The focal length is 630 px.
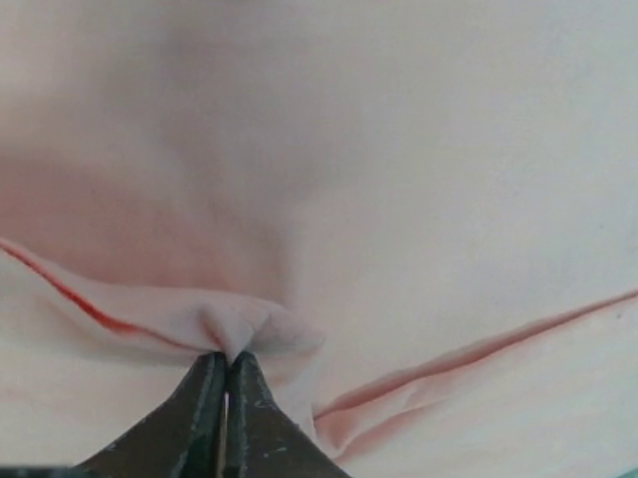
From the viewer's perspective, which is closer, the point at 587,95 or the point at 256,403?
the point at 256,403

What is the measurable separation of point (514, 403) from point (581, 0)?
0.149 metres

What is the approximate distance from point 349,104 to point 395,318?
0.246 feet

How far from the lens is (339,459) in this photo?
0.220 metres

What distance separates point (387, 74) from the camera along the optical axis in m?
0.172

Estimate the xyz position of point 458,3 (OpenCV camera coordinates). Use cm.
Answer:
(3.6, -6.1, 17.4)

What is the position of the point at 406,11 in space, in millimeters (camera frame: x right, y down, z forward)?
(22, -58, 168)

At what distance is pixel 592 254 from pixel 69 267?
0.610ft

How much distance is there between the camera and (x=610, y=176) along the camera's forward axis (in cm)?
22.8

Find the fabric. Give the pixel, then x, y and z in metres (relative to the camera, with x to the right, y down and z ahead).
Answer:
[247,323], at (-0.020, 0.023, 0.170)

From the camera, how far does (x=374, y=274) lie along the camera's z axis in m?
0.197

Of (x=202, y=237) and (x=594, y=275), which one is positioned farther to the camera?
(x=594, y=275)

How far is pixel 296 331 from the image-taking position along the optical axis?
189 millimetres

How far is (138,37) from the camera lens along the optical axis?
0.139 metres

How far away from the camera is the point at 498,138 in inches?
7.79

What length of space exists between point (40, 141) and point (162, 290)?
0.049m

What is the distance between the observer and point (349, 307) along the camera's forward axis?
19.8 centimetres

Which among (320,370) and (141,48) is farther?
(320,370)
